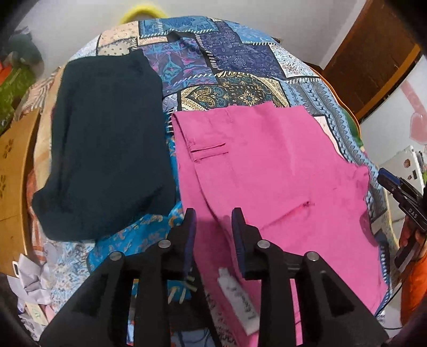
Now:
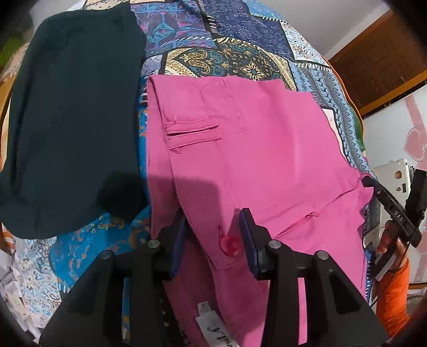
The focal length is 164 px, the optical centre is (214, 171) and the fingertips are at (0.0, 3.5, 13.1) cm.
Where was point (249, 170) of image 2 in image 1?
[251, 173]
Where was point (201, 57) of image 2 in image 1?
[206, 93]
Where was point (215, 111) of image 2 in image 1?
[222, 133]
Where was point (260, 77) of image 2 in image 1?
[254, 101]
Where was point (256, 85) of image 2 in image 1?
[251, 109]
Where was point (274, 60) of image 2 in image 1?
[266, 84]
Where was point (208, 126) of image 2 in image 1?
[218, 144]
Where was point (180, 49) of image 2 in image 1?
[189, 88]
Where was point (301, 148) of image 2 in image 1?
[294, 153]
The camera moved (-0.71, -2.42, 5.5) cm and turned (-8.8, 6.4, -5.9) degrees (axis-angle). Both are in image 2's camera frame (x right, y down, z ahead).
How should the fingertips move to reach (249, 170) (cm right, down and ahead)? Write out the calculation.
Match in image 1: (251, 173)
Lens distortion: small
With the camera's turn undone = (251, 173) rotated by (8.8, -6.4, 5.9) degrees = (233, 151)
Shift in y = 151 − 170 = -19 px
Pixels from centre = 151 − 171 = -20 px
Depth = (focal length × move down − pixels from centre × move ahead) ÷ shift = (164 × (-2.42) − (-20) × 5.5) ÷ (-19) = (-396.88 − (-110)) ÷ (-19) = -286.88 ÷ (-19) = 15.1 cm
Right of the camera = (x − centre x) × depth ÷ focal length = (249 − 214) × 15.1 ÷ 164 = 3.2 cm
Down from the camera = (y − centre y) × depth ÷ focal length = (170 − 171) × 15.1 ÷ 164 = -0.1 cm
From the fingertips = (right, down, depth) − fingertips = (3.2, -0.1, 15.1) − (0.0, 3.5, 13.1) = (3.2, -3.6, 2.0) cm
Between the fingers? no
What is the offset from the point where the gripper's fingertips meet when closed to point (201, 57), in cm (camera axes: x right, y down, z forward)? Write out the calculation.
Match in image 1: (206, 93)
Lens distortion: too large to triangulate
Depth by eye ≈ 16.7 cm
Right of the camera ≈ -1.6 cm
Down from the camera ≈ -14.2 cm
From the fingertips = (right, down, depth) − fingertips = (-1.6, -14.2, 16.7) − (0.0, 3.5, 13.1) = (-1.6, -17.7, 3.6) cm
Between the fingers? no
